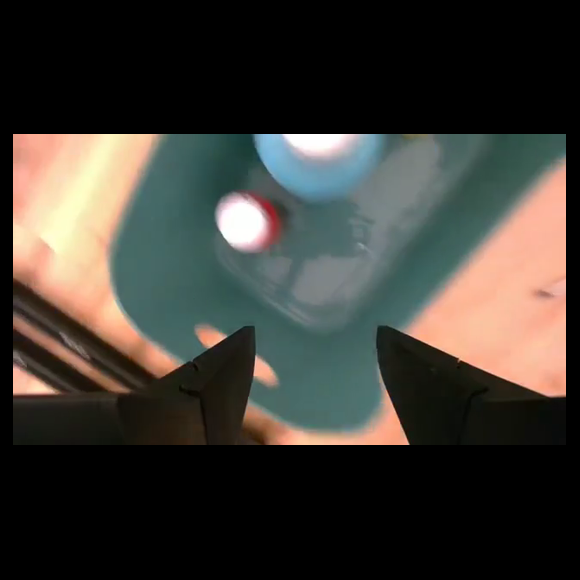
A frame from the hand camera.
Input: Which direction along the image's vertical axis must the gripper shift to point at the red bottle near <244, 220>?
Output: up
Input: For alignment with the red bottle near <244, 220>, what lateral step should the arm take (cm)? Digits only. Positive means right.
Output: -3.7
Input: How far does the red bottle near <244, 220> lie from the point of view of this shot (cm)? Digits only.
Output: 15.5
